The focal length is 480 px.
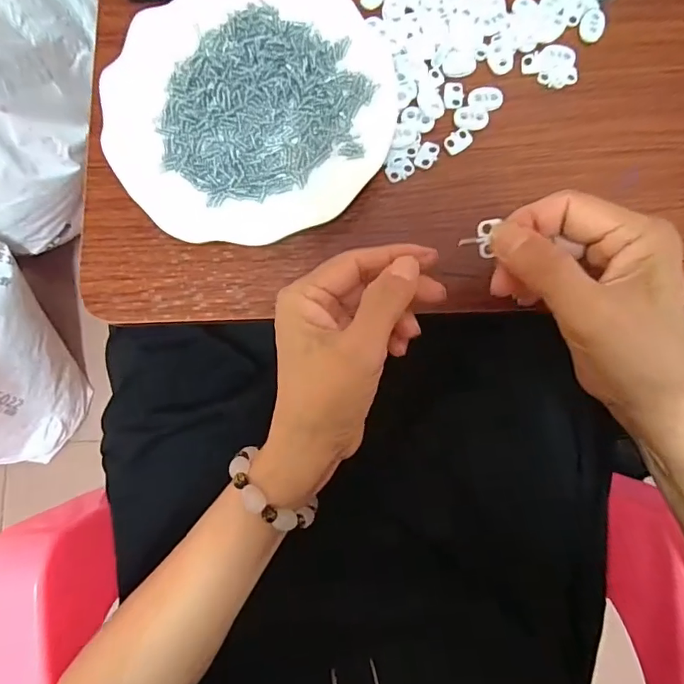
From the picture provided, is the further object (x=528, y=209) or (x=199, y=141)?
(x=199, y=141)

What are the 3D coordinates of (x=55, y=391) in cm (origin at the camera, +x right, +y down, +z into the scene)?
(-43.4, 7.2, 72.8)

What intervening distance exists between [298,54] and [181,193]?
12.2cm

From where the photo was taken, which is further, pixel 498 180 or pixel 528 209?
pixel 498 180

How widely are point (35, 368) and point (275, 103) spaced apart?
585 mm

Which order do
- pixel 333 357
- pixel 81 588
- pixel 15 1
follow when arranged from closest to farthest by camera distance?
1. pixel 333 357
2. pixel 81 588
3. pixel 15 1

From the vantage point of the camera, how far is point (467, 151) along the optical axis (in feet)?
1.045

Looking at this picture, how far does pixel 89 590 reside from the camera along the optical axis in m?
0.365

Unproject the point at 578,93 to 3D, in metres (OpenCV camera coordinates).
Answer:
(0.158, -0.168, 0.320)

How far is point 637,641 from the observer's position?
14.31 inches

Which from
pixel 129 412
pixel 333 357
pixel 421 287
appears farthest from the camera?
pixel 129 412

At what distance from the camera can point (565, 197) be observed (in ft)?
0.769

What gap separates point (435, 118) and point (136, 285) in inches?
8.99

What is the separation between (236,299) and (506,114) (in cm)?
21.8

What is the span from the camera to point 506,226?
0.235 m

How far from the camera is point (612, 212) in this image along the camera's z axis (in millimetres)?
228

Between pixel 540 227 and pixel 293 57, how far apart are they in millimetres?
199

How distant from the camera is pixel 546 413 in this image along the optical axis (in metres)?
0.398

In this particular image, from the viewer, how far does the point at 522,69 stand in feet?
1.057

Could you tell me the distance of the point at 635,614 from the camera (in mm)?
365

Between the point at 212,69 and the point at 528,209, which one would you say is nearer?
the point at 528,209

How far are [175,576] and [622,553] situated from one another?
0.317 m

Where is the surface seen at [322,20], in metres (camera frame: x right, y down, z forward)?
(-0.014, -0.217, 0.313)
